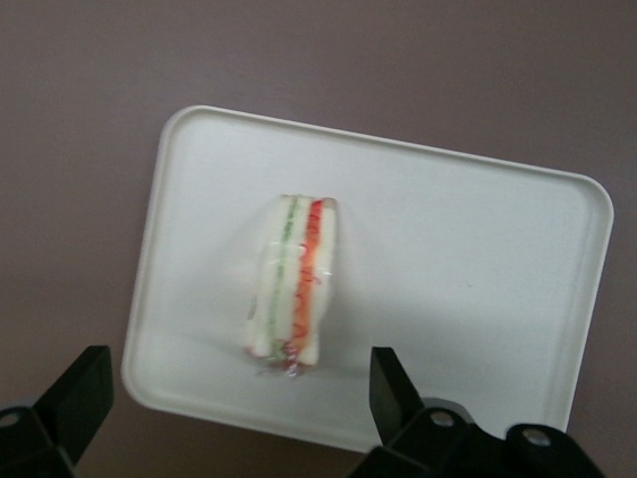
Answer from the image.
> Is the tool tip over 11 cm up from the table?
Yep
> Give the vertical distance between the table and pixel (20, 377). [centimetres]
Approx. 0.0 cm
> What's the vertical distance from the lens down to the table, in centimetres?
Approx. 37.8 cm
